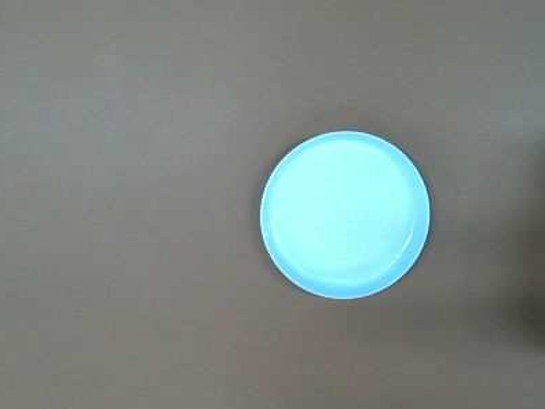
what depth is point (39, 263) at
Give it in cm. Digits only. 63.5
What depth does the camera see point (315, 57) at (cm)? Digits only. 60.2
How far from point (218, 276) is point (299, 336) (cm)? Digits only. 12.0
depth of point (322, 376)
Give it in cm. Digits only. 62.5
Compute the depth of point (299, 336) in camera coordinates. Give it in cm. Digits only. 62.3
